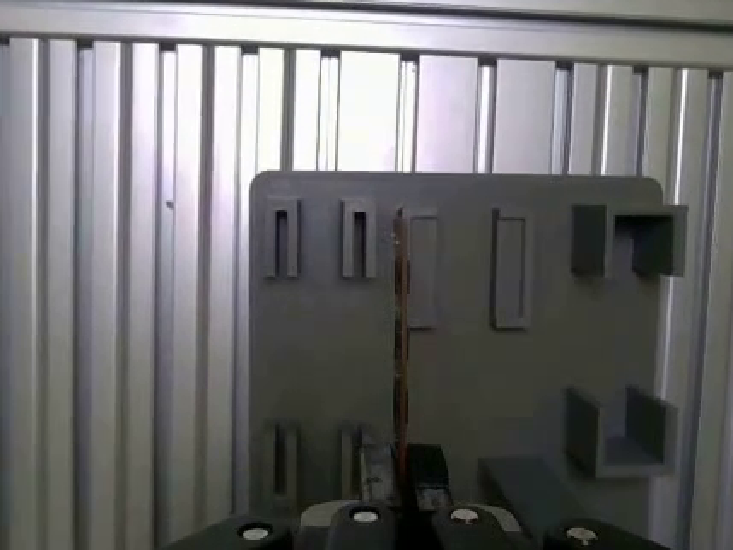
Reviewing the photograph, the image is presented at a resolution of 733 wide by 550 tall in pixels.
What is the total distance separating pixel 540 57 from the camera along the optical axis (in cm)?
33.7

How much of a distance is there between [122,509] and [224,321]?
11.0cm

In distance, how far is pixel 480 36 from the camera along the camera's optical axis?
33.3 cm

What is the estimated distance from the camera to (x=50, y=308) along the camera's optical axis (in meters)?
0.33

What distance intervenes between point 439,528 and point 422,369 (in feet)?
0.73

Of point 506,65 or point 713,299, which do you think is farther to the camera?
point 713,299

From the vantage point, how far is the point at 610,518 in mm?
356

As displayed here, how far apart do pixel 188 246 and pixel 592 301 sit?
20.3 centimetres

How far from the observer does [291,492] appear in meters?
0.32

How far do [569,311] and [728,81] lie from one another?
0.473 ft

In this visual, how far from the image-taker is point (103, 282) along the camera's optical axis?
32.7 cm

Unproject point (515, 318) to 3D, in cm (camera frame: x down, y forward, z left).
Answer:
(2.1, 33.1, -7.2)

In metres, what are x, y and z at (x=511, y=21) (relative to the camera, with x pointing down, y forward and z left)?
(-0.126, 0.334, -0.072)

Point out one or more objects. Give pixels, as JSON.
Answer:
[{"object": "ram", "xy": [398, 339]}]

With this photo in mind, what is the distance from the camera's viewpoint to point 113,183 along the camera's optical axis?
0.32 m

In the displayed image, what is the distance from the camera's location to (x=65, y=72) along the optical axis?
318 mm

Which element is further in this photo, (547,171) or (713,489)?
(713,489)
